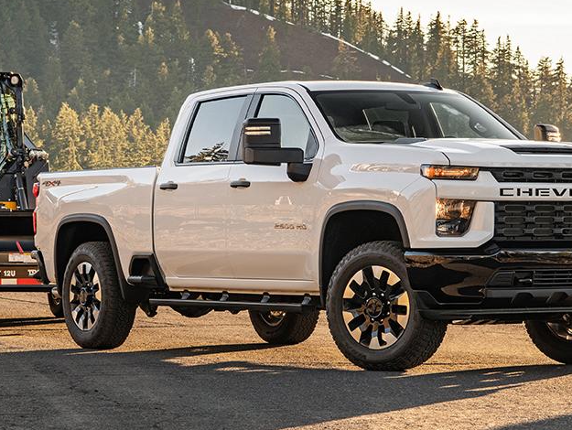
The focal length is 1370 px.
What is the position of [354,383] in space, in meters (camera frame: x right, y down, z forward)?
(0.48, 1.17, 9.54)

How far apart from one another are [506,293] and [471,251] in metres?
0.38

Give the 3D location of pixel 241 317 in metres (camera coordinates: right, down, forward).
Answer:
(-0.59, 1.34, 17.86)

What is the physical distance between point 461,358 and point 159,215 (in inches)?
114

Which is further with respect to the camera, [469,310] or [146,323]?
[146,323]

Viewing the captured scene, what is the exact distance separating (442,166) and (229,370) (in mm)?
2405

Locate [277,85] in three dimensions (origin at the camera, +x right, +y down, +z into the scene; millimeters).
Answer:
(-69, -1087, 11495)

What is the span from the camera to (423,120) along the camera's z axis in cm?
1136

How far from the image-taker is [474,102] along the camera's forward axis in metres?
12.0

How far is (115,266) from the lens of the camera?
12689mm

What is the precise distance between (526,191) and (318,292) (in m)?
1.94

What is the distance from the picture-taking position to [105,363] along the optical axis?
11260mm

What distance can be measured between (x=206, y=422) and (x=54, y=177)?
6398mm

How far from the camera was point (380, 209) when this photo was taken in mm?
9959

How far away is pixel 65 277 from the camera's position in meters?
13.2

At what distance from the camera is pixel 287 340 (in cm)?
1357

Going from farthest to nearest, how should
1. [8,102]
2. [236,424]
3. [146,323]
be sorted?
[8,102] → [146,323] → [236,424]

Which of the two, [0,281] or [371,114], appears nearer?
[371,114]

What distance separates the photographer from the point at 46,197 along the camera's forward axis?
1385cm

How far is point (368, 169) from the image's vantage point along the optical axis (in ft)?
33.3

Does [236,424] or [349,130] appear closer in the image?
[236,424]

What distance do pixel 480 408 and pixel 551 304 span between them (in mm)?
1843

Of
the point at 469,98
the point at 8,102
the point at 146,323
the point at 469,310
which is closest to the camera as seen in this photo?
the point at 469,310
